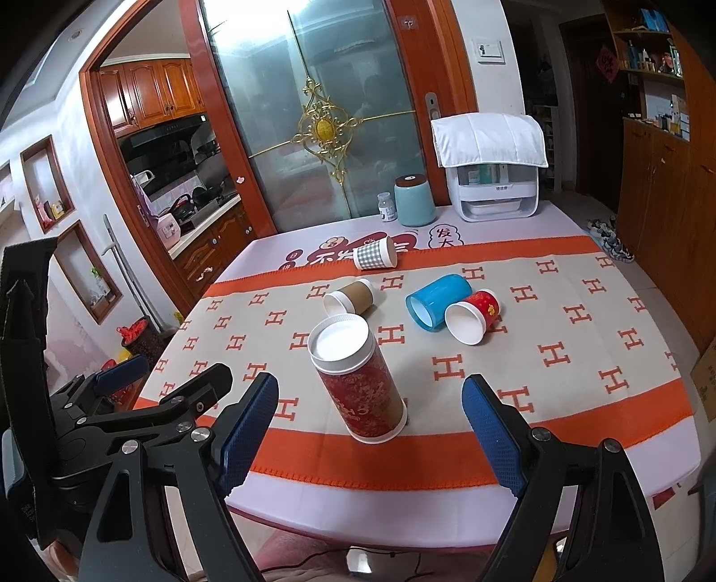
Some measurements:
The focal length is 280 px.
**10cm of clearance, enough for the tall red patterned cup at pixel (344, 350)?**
yes

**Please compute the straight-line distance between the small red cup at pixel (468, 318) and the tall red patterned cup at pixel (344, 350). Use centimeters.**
It comes to 24.0cm.

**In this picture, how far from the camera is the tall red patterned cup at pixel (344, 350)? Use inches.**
The tall red patterned cup at pixel (344, 350) sits about 10.0in away.

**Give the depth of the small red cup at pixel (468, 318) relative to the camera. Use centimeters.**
Looks like 41.2cm.

